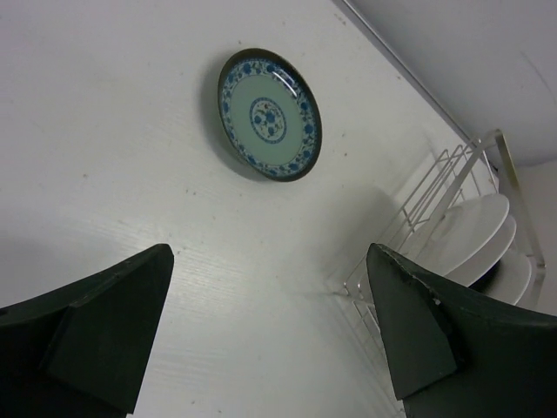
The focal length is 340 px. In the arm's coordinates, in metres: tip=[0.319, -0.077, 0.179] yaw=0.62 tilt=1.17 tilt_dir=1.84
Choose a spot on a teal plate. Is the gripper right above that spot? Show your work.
Teal plate: at (267, 106)
Spot straight below the gripper: (142, 259)
Gap right in the picture ≈ 0.124 m
Gap up in the picture ≈ 0.170 m
Picture right, in the arm's axes = (cos(yaw), sin(yaw)) = (cos(0.62), sin(0.62)) = (0.814, 0.581)
Picture up, in the arm's axes = (-sin(yaw), cos(yaw)) = (-0.581, 0.814)
Move = gap right × picture right + gap up × picture up = 0.124 × (0.814, 0.581) + 0.170 × (-0.581, 0.814) = (0.002, 0.210) m
New position = tip + move = (0.319, -0.077) + (0.002, 0.210) = (0.321, 0.133) m
Length of the move = √(0.002² + 0.210²) = 0.210 m
Lined up (within 0.02 m)? 0.210 ≥ 0.02, so no
